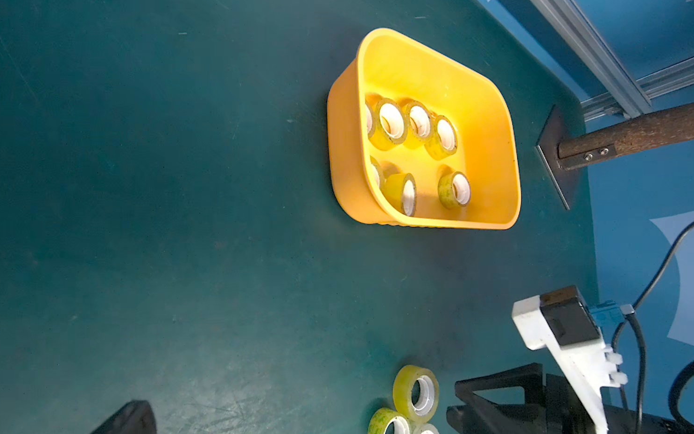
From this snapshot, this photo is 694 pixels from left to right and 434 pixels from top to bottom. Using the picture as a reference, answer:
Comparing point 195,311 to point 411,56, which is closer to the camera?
point 195,311

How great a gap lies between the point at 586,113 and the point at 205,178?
2.809ft

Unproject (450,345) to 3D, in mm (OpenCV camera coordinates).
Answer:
(116, 138, 377)

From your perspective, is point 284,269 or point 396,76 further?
point 396,76

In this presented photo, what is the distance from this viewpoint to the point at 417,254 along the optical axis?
363 mm

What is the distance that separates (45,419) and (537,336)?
32.4 centimetres

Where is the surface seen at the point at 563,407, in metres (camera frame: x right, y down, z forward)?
(0.167, 0.140, 0.267)

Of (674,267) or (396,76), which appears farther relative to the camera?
(674,267)

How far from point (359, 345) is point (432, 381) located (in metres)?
0.09

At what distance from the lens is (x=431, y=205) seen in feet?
1.26

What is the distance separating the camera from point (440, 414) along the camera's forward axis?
13.86 inches

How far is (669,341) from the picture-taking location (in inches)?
25.31

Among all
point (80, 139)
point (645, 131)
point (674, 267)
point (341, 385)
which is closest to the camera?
point (80, 139)

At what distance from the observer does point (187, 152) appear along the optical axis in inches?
8.65

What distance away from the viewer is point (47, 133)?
0.17 m

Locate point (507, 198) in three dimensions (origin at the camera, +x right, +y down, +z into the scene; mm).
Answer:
(182, -19, 390)

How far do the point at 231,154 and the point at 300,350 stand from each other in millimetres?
159

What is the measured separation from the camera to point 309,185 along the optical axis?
0.28 meters

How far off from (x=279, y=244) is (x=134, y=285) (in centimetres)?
10.8

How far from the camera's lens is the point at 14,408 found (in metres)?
0.15

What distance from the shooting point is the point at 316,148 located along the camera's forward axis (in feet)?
0.96

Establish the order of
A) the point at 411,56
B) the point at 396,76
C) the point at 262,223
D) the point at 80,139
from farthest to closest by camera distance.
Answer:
the point at 396,76 → the point at 411,56 → the point at 262,223 → the point at 80,139

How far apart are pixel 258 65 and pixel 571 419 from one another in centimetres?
36.1
